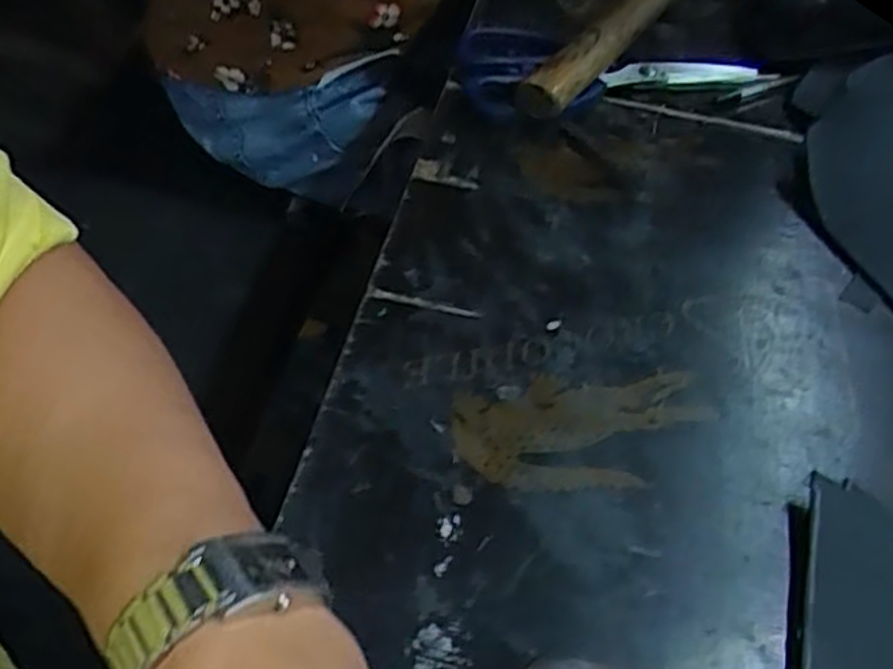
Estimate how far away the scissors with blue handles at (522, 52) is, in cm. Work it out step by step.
Edges: (455, 73), (761, 75)
Real size ≈ 17.1 cm
Size in pixels = √((761 − 455)² + (75 − 73)²) = 306 px
Focal length ≈ 830 px
Distance from the camera = focal length × real size ÷ size in pixels = 830 × 17.1 ÷ 306 = 46.4 cm
